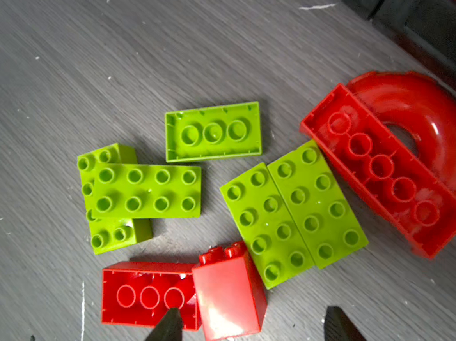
Please estimate the fingertips' distance from the small lime brick seen at <210, 133>. Answer in a sentence.
The straight-line distance between the gripper tips and the small lime brick seen at <210, 133> is 114 mm.
